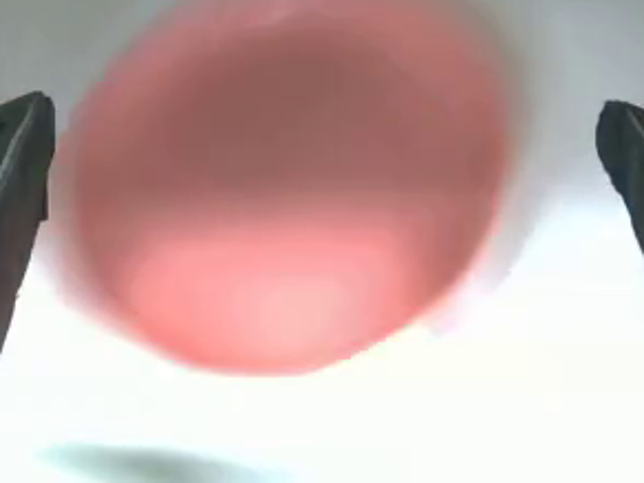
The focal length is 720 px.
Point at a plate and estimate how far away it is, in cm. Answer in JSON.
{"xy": [292, 162], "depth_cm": 29.5}
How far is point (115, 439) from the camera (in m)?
0.254
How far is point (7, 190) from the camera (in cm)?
10.0
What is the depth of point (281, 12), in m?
0.341
